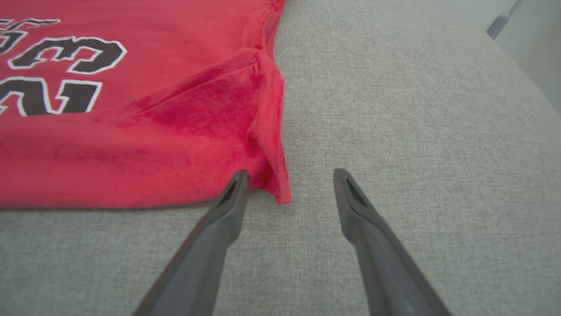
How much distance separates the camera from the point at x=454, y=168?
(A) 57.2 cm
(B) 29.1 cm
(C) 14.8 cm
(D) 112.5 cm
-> C
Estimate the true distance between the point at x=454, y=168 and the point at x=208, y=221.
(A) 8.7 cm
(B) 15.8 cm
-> B
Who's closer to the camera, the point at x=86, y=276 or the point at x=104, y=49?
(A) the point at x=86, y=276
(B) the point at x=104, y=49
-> A
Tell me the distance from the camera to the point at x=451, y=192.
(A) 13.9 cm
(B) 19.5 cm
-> A
